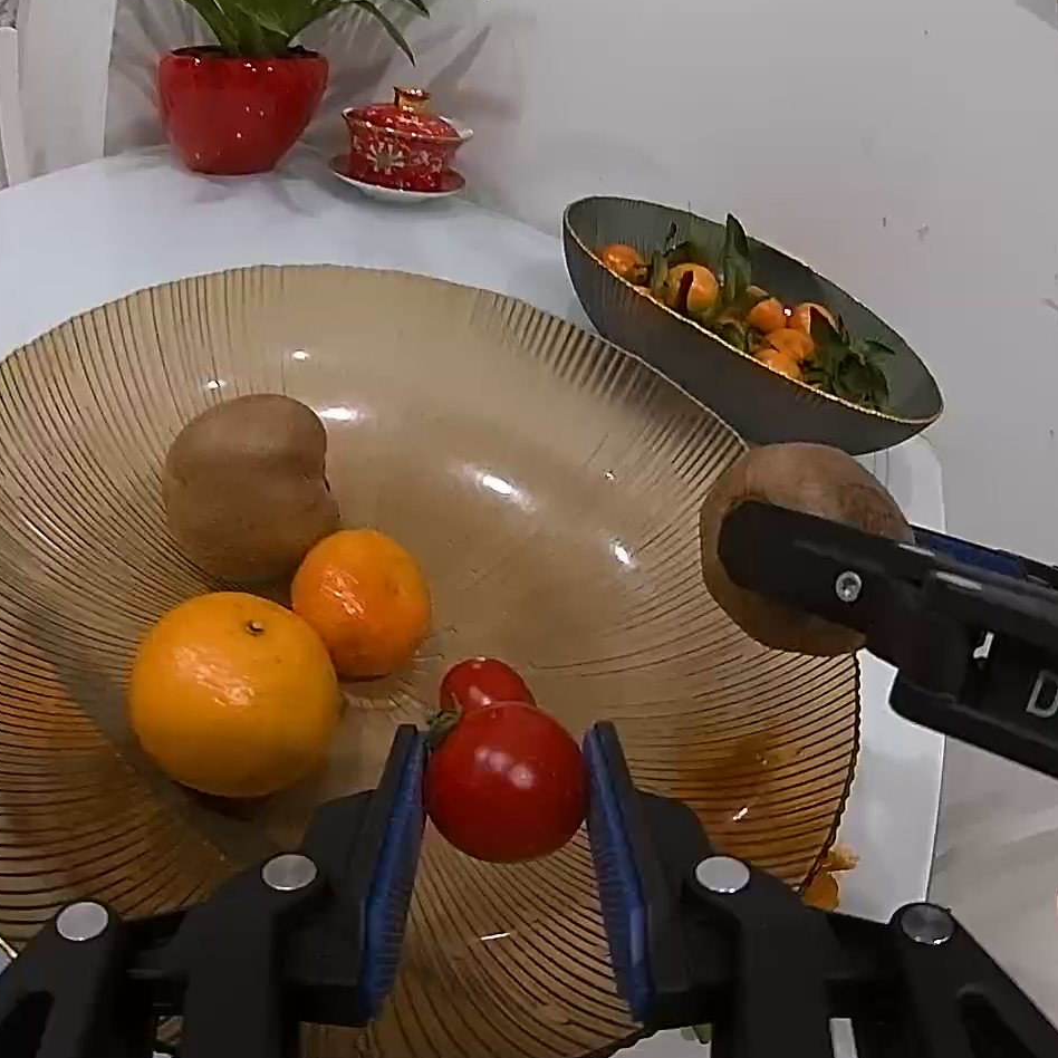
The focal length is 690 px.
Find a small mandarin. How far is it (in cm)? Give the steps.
Position in the image: (363, 604)
Opposite edges: (323, 539), (408, 664)
Size in pixels = √((408 - 323)² + (664 - 539)²) = 151 px
Physical size ≈ 4.5 cm
Depth = focal length × physical size / size in pixels = 690 × 4.5 / 151 = 20.6 cm
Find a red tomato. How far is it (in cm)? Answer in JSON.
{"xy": [508, 782], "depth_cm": 10.4}
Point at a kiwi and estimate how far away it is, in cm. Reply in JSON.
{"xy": [251, 503], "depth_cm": 19.8}
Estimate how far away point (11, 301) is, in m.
0.303
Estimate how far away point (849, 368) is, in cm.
38.0
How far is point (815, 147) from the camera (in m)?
0.412
